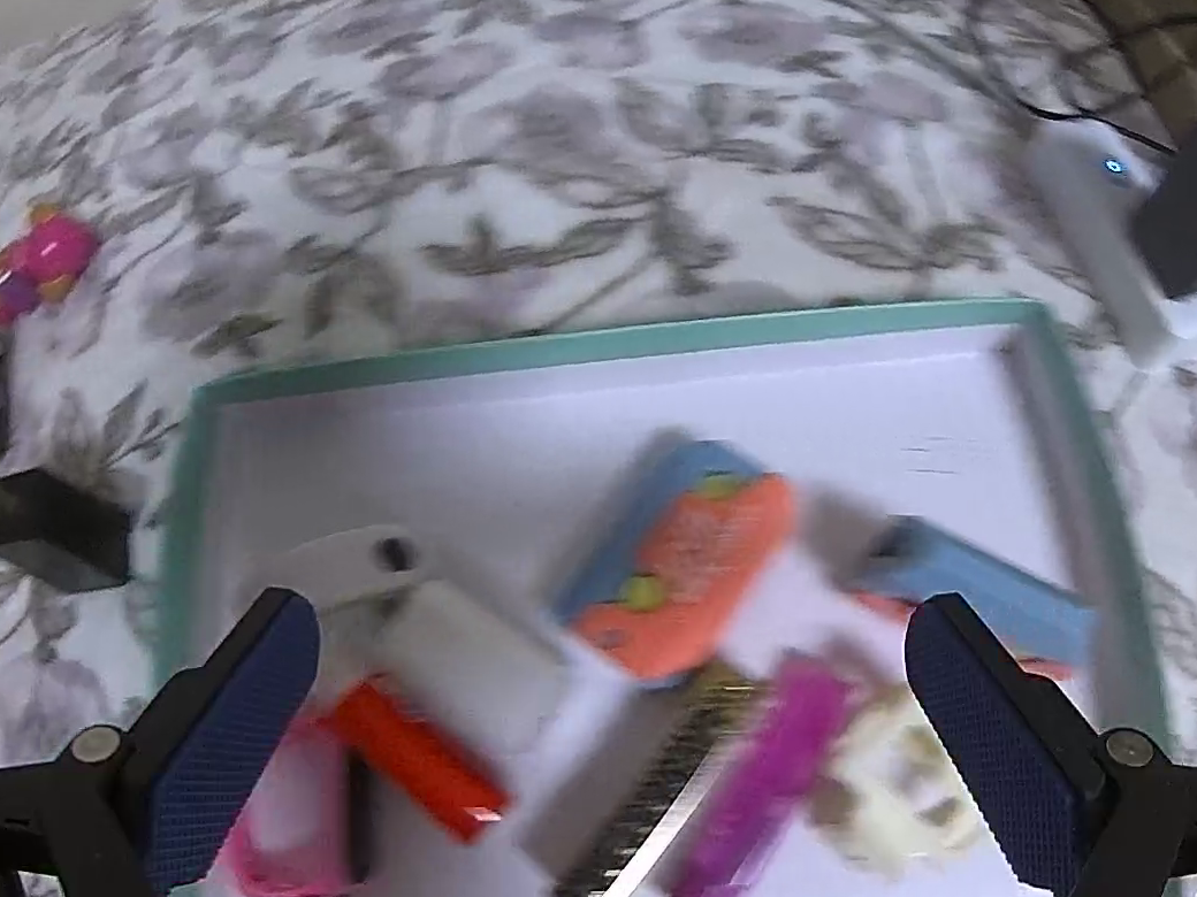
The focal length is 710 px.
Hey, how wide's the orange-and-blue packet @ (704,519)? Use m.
Approximately 0.040 metres.

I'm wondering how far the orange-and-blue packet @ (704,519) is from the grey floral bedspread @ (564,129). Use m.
Approximately 0.190 metres.

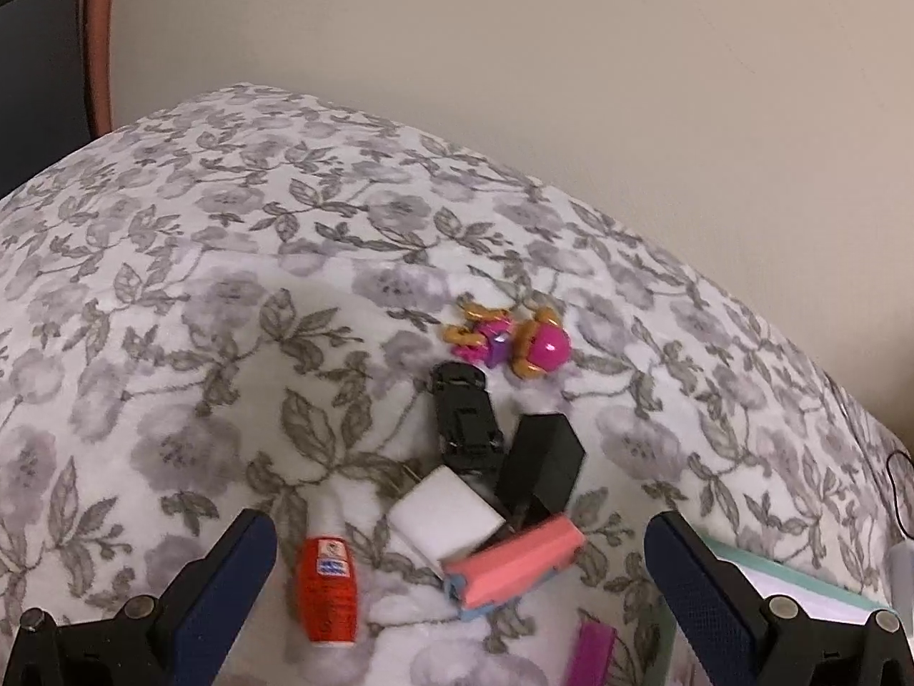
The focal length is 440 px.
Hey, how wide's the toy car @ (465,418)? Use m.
Approximately 0.033 metres.

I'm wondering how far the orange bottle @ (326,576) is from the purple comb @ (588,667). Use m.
Approximately 0.142 metres.

